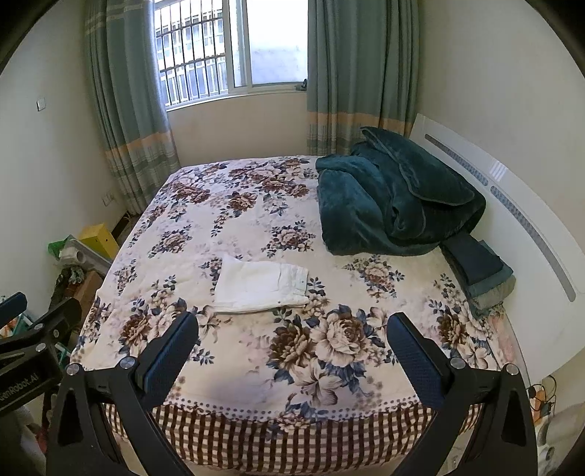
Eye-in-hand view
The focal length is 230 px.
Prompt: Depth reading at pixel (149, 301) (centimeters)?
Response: 73.5

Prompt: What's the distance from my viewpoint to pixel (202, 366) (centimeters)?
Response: 56.4

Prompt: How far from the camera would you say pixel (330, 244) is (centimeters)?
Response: 91.4

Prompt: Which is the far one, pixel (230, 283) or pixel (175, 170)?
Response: pixel (175, 170)

